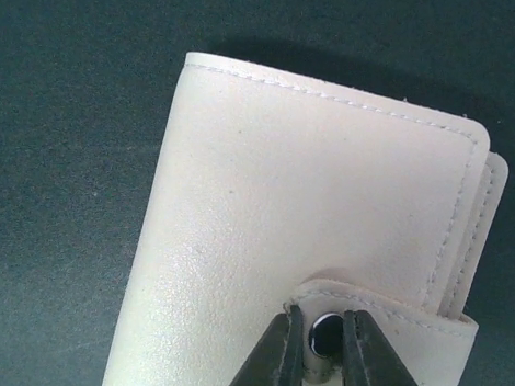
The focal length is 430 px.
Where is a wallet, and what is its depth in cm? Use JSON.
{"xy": [324, 197], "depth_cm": 9.4}
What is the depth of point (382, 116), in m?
0.093
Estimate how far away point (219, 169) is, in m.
0.094
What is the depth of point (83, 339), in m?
0.115
